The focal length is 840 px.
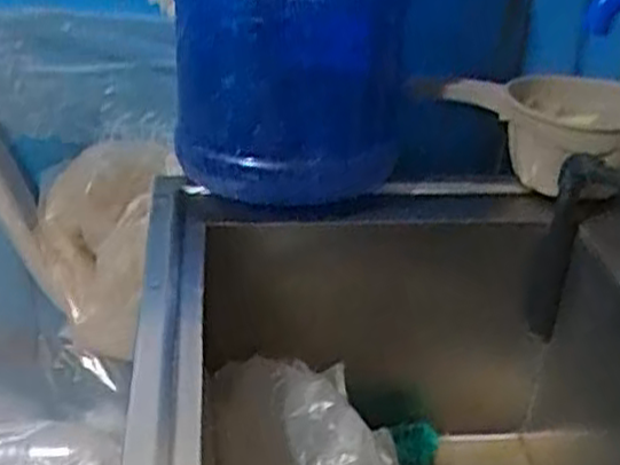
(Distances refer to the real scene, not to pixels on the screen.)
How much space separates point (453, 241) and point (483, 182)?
8.4cm

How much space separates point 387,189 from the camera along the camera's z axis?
1.026 meters

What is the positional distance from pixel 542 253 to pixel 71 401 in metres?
0.809

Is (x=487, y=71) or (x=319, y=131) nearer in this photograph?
(x=319, y=131)

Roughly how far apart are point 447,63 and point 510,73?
10.9 cm

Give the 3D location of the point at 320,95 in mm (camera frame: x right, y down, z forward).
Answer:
(12, -154, 940)

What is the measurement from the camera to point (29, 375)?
4.510ft

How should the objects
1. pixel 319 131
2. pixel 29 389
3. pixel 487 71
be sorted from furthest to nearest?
pixel 29 389 → pixel 487 71 → pixel 319 131

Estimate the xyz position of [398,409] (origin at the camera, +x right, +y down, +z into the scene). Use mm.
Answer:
(111, 222, 1050)

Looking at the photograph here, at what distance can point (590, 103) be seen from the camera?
1065mm

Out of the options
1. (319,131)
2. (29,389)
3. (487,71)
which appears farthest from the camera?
(29,389)

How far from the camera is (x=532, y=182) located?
1046 millimetres

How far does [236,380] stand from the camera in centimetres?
92.4

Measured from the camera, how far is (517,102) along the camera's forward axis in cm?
104.9

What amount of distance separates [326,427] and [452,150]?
1.406ft

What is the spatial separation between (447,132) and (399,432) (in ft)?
1.294

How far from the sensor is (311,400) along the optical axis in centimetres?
87.5

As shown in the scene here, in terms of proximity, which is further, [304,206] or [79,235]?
[79,235]

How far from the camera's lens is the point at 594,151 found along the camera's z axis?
3.101ft

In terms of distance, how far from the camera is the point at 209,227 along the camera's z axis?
0.931 meters

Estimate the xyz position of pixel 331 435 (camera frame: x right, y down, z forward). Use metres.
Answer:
(0.022, 0.204, 0.841)

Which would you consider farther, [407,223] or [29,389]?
[29,389]

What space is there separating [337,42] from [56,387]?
0.800 metres
